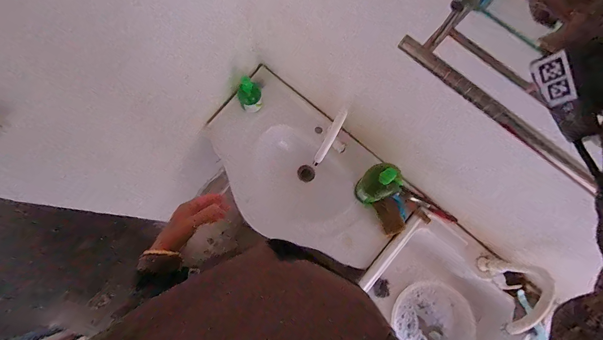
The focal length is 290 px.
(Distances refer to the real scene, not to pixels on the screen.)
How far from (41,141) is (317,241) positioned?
0.790 meters

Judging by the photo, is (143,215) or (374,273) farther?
(143,215)

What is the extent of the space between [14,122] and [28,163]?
5.80 inches

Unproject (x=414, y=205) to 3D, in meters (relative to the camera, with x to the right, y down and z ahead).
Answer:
(0.377, 0.120, 0.969)

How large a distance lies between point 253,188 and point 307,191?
0.648ft

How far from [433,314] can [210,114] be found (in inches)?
41.87

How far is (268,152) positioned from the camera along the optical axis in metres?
1.048

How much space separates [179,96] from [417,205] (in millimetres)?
844

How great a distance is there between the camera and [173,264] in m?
0.483

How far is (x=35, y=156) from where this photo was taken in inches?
24.69

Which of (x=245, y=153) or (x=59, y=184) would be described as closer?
(x=59, y=184)

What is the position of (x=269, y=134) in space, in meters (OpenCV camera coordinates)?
(-0.113, -0.128, 1.041)

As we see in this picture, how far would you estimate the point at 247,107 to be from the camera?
1.032 m

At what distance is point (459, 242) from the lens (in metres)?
1.022

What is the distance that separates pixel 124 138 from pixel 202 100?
26.8cm

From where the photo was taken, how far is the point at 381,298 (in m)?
1.051

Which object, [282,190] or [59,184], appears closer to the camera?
[59,184]

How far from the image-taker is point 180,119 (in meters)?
0.969

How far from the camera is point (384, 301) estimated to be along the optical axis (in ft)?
3.422

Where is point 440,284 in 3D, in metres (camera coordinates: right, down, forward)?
(0.501, 0.413, 1.047)

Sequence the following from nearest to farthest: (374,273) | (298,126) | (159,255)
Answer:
(159,255)
(374,273)
(298,126)

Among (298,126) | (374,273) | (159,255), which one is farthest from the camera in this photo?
(298,126)

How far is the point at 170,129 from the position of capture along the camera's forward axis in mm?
960
